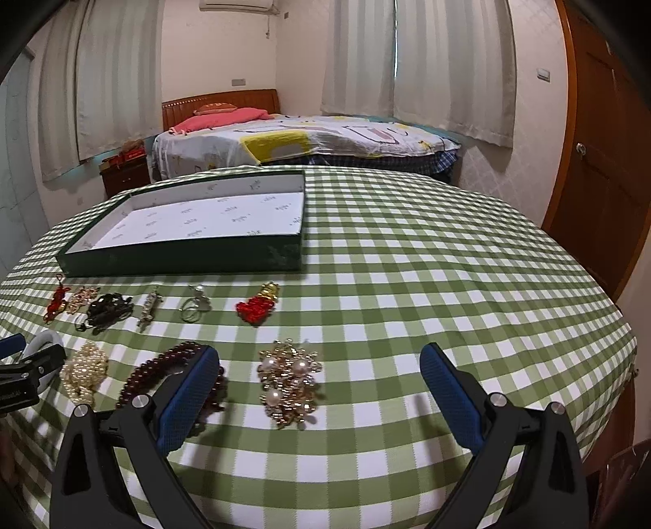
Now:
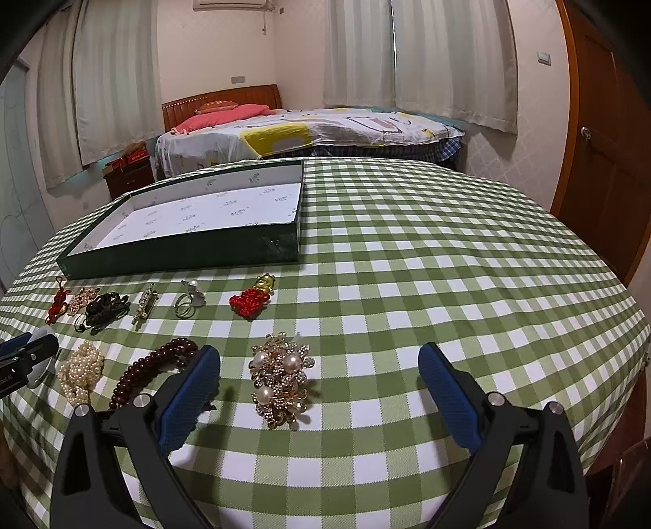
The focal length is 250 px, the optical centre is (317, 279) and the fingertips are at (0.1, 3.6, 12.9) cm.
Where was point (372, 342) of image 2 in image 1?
[371, 350]
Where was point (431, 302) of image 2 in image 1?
[426, 313]
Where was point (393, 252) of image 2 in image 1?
[390, 265]
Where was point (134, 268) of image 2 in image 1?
[136, 270]
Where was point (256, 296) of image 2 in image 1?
[262, 303]
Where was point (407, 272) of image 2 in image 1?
[403, 285]
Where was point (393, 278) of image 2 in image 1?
[390, 290]
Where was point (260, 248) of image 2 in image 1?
[263, 256]
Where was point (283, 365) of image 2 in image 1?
[292, 369]
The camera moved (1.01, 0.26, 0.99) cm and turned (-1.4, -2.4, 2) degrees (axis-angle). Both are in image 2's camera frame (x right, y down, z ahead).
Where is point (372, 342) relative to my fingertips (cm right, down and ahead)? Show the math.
Same point in image 1: (371, 350)
Lens distortion: too large to triangulate
Estimated depth: about 13.8 cm
Right of the camera: about 3.2 cm
Down from the camera: about 3.7 cm
Offset = (right, down, depth) - fingertips = (3.2, 3.7, 13.8) - (0.1, 3.6, 12.9) = (3.1, 0.1, 0.9) cm
Between the fingers? maybe
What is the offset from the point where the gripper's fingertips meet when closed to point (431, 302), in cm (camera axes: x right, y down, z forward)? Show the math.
Same point in image 1: (426, 313)
Lens distortion: small
Without the rotation = (426, 313) rotated by (1.4, 2.4, -2) degrees = (439, 303)
Parallax in x = 439 - 431 = 8 px, too small to triangulate
Estimated depth: about 15.9 cm
Right of the camera: about 7.9 cm
Down from the camera: about 1.6 cm
Offset = (right, down, depth) - fingertips = (7.9, 1.6, 15.9) - (0.1, 3.6, 12.9) = (7.8, -2.0, 3.0) cm
Between the fingers? no
